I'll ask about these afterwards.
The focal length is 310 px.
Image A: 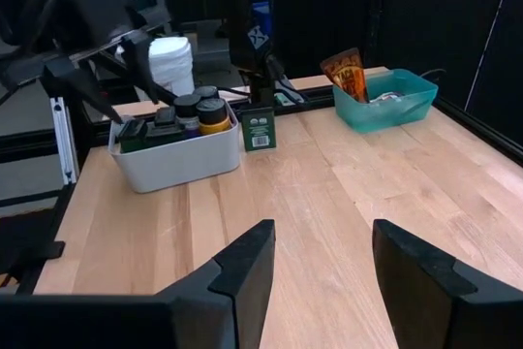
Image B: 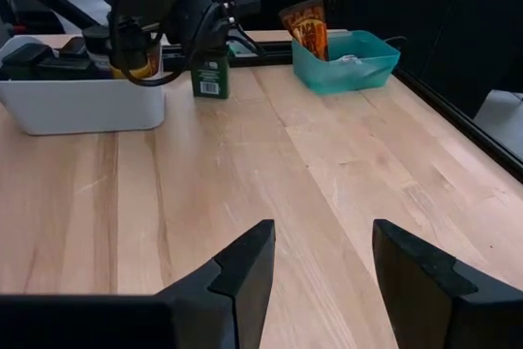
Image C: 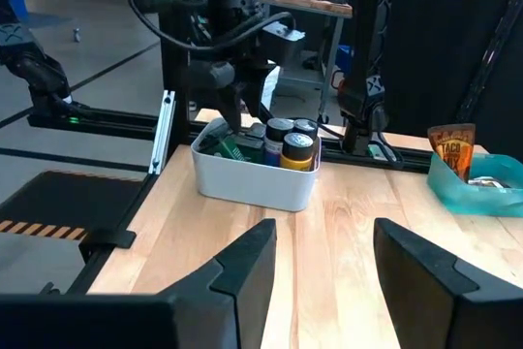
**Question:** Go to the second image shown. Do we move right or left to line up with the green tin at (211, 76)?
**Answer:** left

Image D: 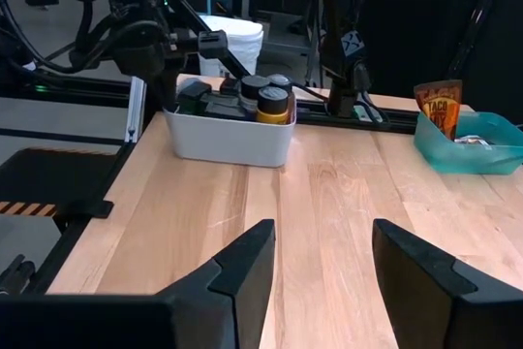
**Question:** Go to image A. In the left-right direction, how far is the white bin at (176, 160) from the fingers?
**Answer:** 19.3 cm left

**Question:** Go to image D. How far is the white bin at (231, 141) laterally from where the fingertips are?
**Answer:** 10.0 cm left

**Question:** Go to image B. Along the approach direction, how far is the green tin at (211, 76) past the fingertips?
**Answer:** 41.3 cm

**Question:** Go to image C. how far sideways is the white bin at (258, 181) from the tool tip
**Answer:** 6.5 cm left

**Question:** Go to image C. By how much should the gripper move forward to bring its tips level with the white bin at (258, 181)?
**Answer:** 33.9 cm

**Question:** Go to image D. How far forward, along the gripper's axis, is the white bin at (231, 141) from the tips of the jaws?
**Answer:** 34.3 cm

